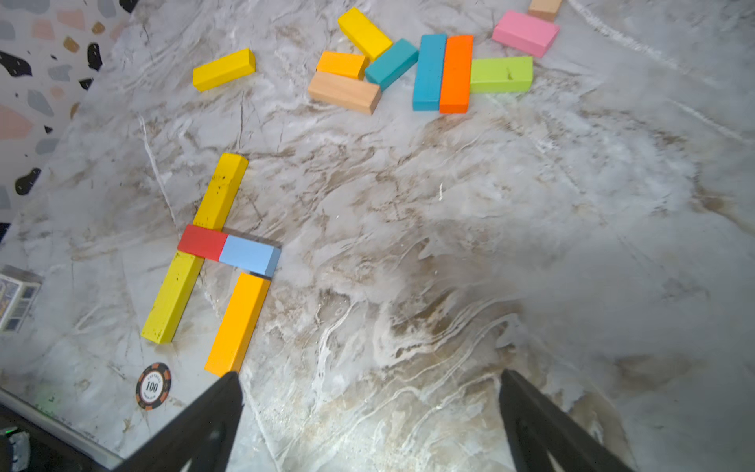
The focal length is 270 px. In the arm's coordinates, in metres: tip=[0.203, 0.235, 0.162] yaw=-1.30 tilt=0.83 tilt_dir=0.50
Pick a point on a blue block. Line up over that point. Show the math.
Blue block: pixel (396, 59)
Where the gripper would land: (415, 356)
Offset right in the image ~ -0.005 m
Offset up in the image ~ 0.298 m
Image right, in the arm's axes = (cos(yaw), sin(yaw)) = (cos(-1.30), sin(-1.30)) = (0.267, -0.964)
Image up, in the arm's axes = (-sin(yaw), cos(yaw)) = (0.964, 0.267)
Move = offset right * image right + offset up * image up = -0.005 * (0.267, -0.964) + 0.298 * (0.964, 0.267) = (0.286, 0.084) m
Goal = tip + move = (0.203, 0.235) + (0.286, 0.084) = (0.489, 0.319) m
Distance to move = sqrt(0.286**2 + 0.084**2) = 0.298 m
Lined up before the move (within 0.02 m)? 0.298 >= 0.02, so no
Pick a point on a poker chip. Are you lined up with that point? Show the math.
Poker chip: pixel (153, 386)
Where the gripper would land: (415, 356)
Offset right in the image ~ -0.266 m
Offset up in the image ~ -0.032 m
Image right, in the arm's axes = (cos(yaw), sin(yaw)) = (cos(-1.30), sin(-1.30)) = (0.267, -0.964)
Image up, in the arm's axes = (-sin(yaw), cos(yaw)) = (0.964, 0.267)
Move = offset right * image right + offset up * image up = -0.266 * (0.267, -0.964) + (-0.032) * (0.964, 0.267) = (-0.102, 0.248) m
Goal = tip + move = (0.203, 0.235) + (-0.102, 0.248) = (0.101, 0.483) m
Distance to move = sqrt((-0.102)**2 + 0.248**2) = 0.268 m
Lined up (within 0.02 m)? 0.268 >= 0.02, so no
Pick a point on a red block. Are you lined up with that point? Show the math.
Red block: pixel (203, 241)
Where the gripper would land: (415, 356)
Offset right in the image ~ -0.226 m
Offset up in the image ~ 0.105 m
Image right, in the arm's axes = (cos(yaw), sin(yaw)) = (cos(-1.30), sin(-1.30)) = (0.267, -0.964)
Image up, in the arm's axes = (-sin(yaw), cos(yaw)) = (0.964, 0.267)
Move = offset right * image right + offset up * image up = -0.226 * (0.267, -0.964) + 0.105 * (0.964, 0.267) = (0.041, 0.246) m
Goal = tip + move = (0.203, 0.235) + (0.041, 0.246) = (0.244, 0.481) m
Distance to move = sqrt(0.041**2 + 0.246**2) = 0.249 m
Lined up (within 0.02 m)? 0.249 >= 0.02, so no
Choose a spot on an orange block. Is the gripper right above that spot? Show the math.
Orange block: pixel (457, 66)
Where the gripper would land: (415, 356)
Offset right in the image ~ 0.061 m
Offset up in the image ~ 0.275 m
Image right, in the arm's axes = (cos(yaw), sin(yaw)) = (cos(-1.30), sin(-1.30)) = (0.267, -0.964)
Image up, in the arm's axes = (-sin(yaw), cos(yaw)) = (0.964, 0.267)
Move = offset right * image right + offset up * image up = 0.061 * (0.267, -0.964) + 0.275 * (0.964, 0.267) = (0.281, 0.015) m
Goal = tip + move = (0.203, 0.235) + (0.281, 0.015) = (0.484, 0.250) m
Distance to move = sqrt(0.281**2 + 0.015**2) = 0.281 m
Lined up (within 0.02 m)? 0.281 >= 0.02, so no
